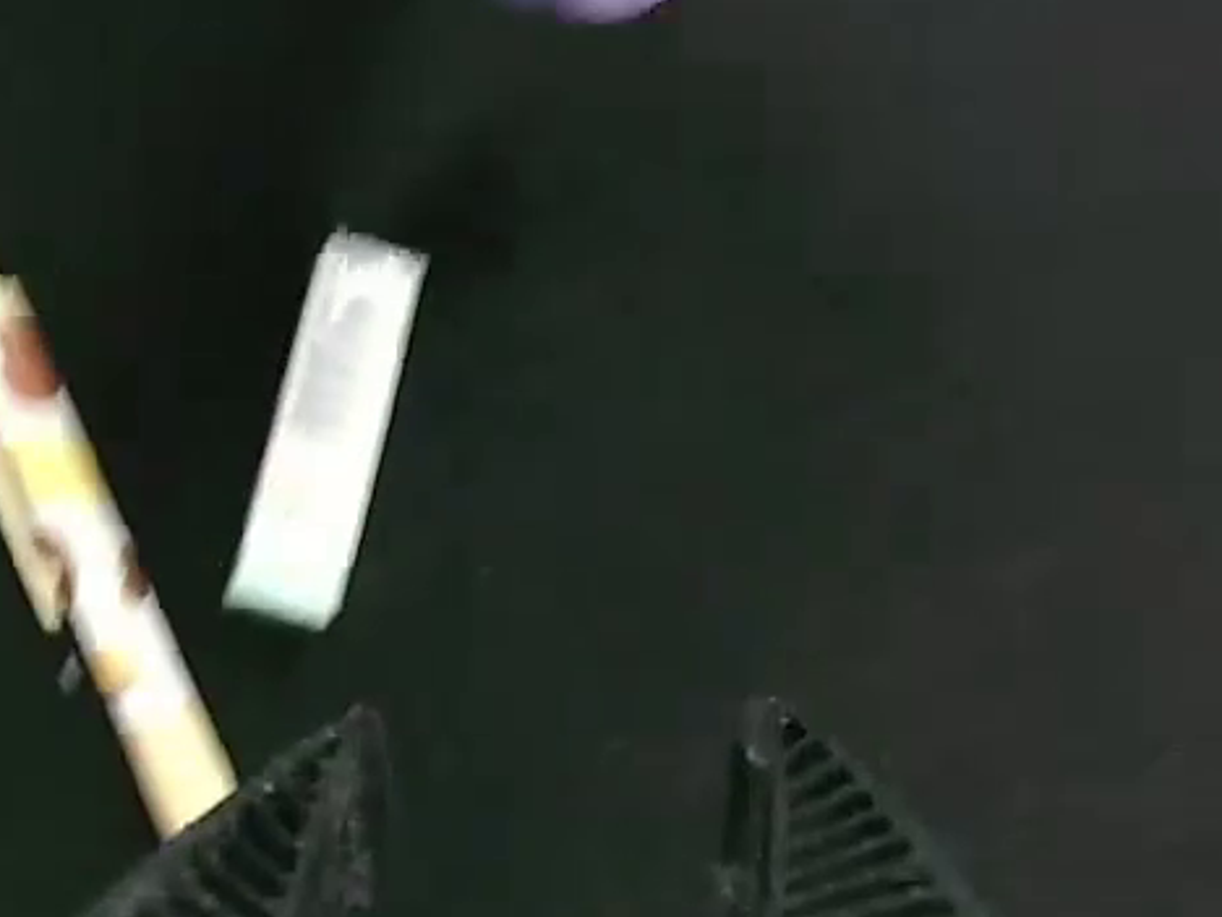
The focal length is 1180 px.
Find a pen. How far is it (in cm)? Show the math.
Location: (74, 536)
Opposite edges: (12, 554), (115, 509)
Span in the image = √((115 - 12)² + (554 - 509)²) = 112 px
True span ≈ 1.7 cm
Depth = focal length · true span / span in the image = 1180 · 1.7 / 112 = 17.9 cm
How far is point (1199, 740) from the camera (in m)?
0.26
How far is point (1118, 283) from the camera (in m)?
0.27
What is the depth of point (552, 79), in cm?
23.4
